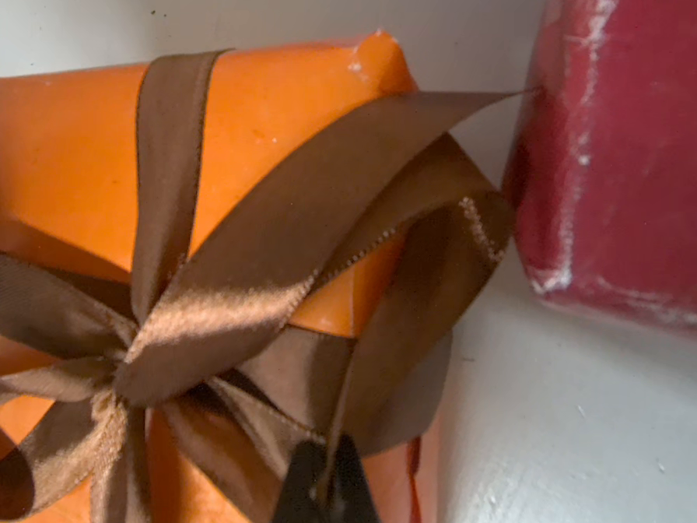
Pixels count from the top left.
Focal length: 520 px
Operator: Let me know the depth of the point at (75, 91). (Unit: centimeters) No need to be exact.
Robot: approx. 14 centimeters
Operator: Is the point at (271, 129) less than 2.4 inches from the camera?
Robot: no
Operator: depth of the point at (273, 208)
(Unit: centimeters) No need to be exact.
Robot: approx. 10 centimeters
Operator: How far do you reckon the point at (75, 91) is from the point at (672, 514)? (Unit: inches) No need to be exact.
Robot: approx. 8 inches
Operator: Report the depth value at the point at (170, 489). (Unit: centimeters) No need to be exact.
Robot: approx. 13 centimeters
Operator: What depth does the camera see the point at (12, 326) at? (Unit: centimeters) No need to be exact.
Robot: approx. 15 centimeters
